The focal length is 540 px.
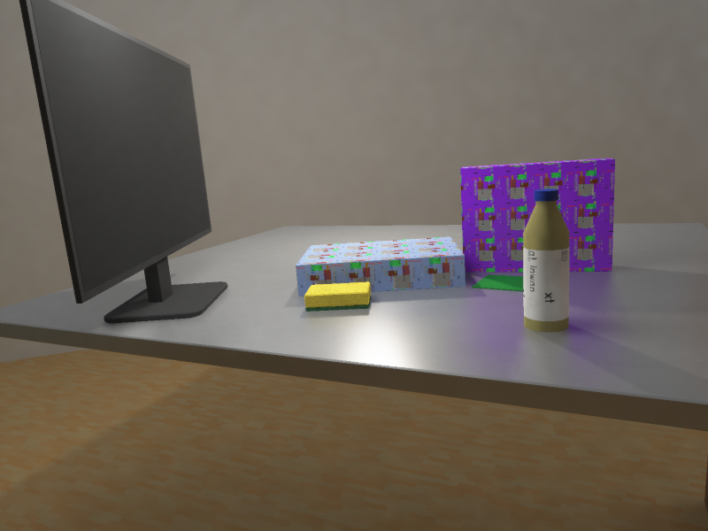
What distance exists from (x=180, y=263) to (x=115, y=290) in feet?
0.885

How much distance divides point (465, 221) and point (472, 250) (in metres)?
0.057

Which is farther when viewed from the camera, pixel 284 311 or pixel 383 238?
pixel 383 238

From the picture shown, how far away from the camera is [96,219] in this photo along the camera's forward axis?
732 millimetres

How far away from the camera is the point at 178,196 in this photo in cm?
106.6

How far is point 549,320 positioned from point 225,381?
2.216 m

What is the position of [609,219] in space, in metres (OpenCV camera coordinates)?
(0.462, -0.084, 0.971)

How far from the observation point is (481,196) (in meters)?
1.026

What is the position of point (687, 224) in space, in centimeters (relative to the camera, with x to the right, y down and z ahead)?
(87.4, -10.8, 140.7)

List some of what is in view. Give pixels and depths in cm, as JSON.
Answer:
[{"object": "box", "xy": [511, 205], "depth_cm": 101.4}, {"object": "bottle", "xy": [546, 265], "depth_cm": 69.0}, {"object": "tile", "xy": [501, 282], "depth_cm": 96.2}, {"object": "sponge", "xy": [338, 296], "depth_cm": 87.2}]

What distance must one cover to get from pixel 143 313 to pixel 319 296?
30.1 cm

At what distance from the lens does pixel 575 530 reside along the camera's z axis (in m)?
1.490

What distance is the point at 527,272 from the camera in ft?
2.330

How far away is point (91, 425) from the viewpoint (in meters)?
2.318

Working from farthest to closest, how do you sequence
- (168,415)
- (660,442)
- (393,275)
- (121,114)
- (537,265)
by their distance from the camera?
(168,415) > (660,442) > (393,275) > (121,114) > (537,265)

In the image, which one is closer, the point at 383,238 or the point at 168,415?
the point at 383,238

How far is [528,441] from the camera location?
194.6cm

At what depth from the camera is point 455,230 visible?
1587 mm
